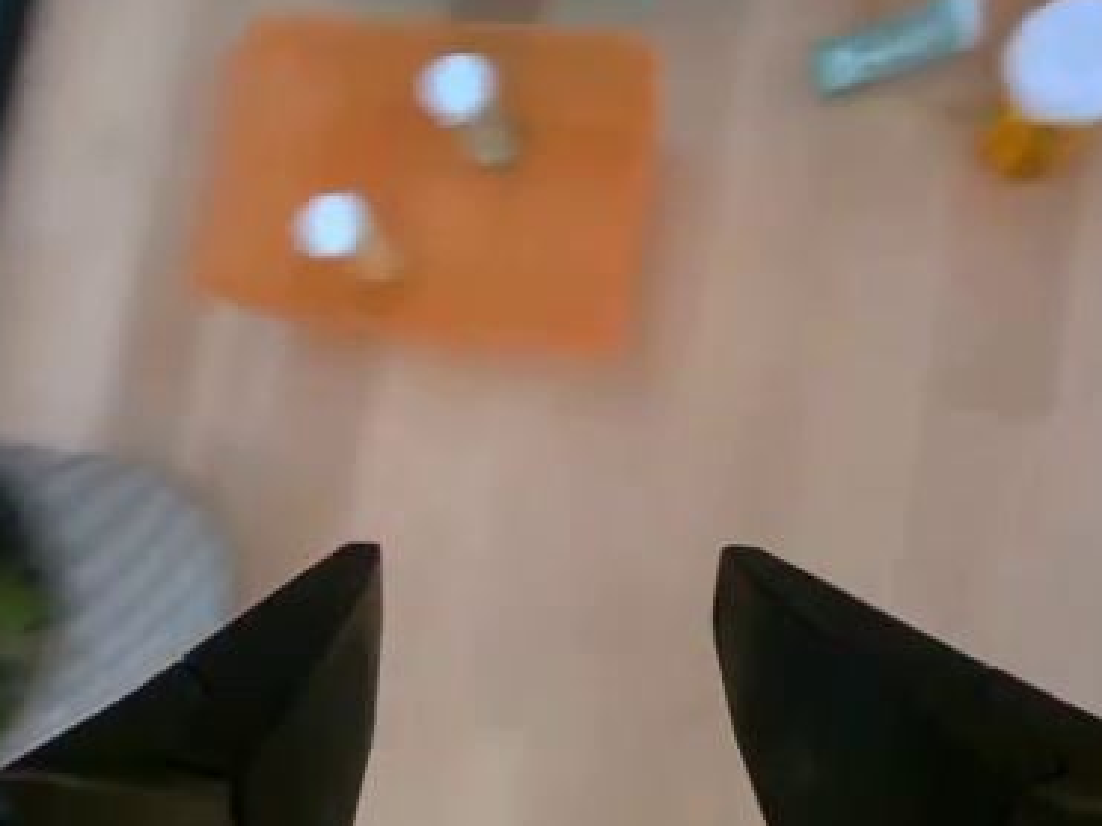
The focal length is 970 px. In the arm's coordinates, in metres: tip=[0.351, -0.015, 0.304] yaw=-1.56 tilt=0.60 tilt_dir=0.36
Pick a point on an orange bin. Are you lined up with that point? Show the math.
Orange bin: at (429, 185)
Spot straight below the gripper: (661, 633)
Offset right in the picture ≈ -0.098 m
Offset up in the picture ≈ 0.209 m
Picture right, in the arm's axes = (cos(yaw), sin(yaw)) = (cos(-1.56), sin(-1.56)) = (0.011, -1.000)
Picture up, in the arm's axes = (-sin(yaw), cos(yaw)) = (1.000, 0.011)
Move = offset right × picture right + offset up × picture up = -0.098 × (0.011, -1.000) + 0.209 × (1.000, 0.011) = (0.208, 0.100) m
Goal = tip + move = (0.351, -0.015) + (0.208, 0.100) = (0.559, 0.085) m
Distance to move = √(0.208² + 0.100²) = 0.231 m
Lined up (within 0.02 m)? 0.231 ≥ 0.02, so no
